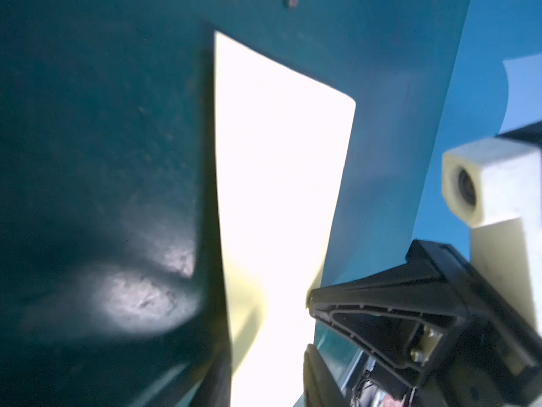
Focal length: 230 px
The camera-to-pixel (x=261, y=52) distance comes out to 8 cm.
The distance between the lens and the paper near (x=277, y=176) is 10 cm.
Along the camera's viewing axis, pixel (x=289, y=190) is 11 cm out.
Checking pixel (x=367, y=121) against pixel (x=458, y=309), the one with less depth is pixel (x=458, y=309).
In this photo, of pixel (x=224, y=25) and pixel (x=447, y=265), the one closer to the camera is pixel (x=224, y=25).
